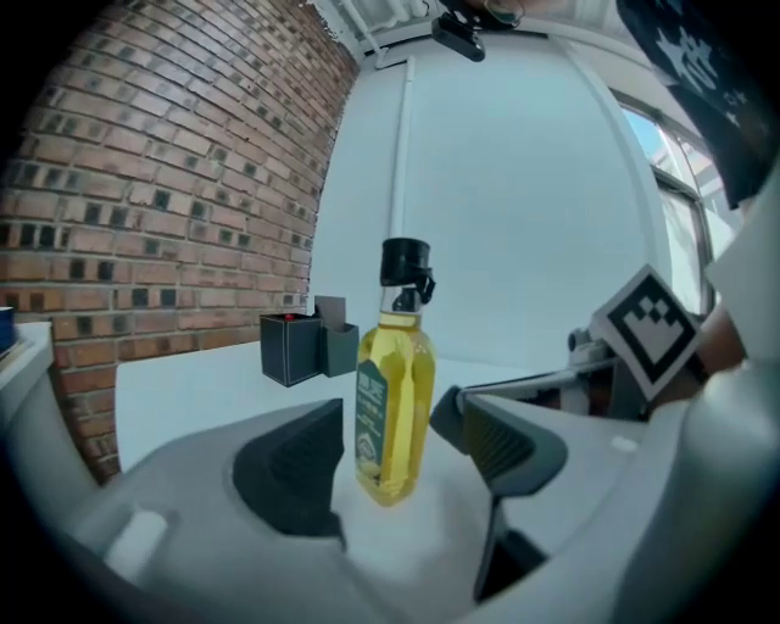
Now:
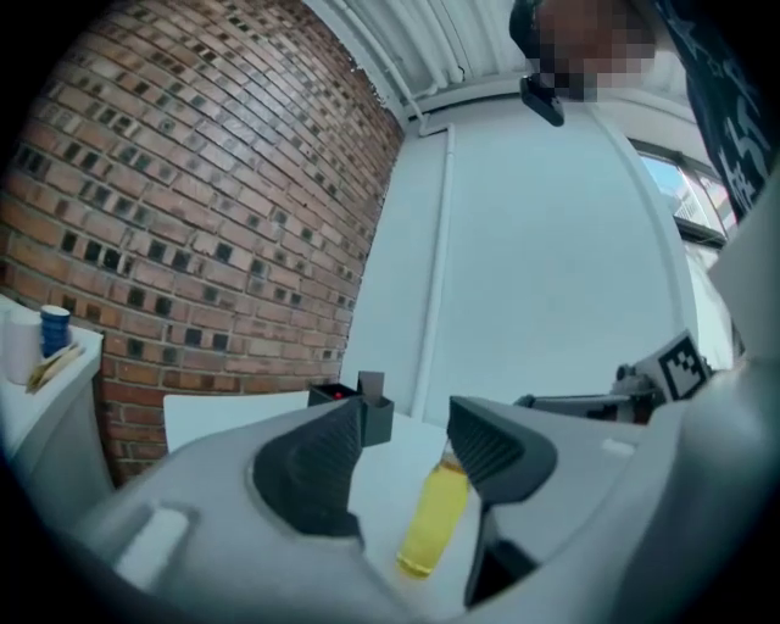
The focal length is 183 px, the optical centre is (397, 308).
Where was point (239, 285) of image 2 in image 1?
[180, 232]
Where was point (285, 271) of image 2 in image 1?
[229, 210]
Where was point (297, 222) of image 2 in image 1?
[239, 158]
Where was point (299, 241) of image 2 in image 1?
[242, 178]
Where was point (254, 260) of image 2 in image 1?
[194, 202]
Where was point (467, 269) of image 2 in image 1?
[428, 192]
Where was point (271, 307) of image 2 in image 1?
[217, 252]
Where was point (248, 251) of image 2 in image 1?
[187, 194]
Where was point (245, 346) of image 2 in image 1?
[196, 298]
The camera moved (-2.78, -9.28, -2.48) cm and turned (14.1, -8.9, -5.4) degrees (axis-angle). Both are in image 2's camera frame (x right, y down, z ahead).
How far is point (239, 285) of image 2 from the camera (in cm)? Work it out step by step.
Same point in image 1: (180, 232)
Lens distortion: too large to triangulate
Depth by eye: about 42.2 cm
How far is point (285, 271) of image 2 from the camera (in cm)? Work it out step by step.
Same point in image 1: (229, 210)
Lens distortion: too large to triangulate
Depth by eye: about 54.3 cm
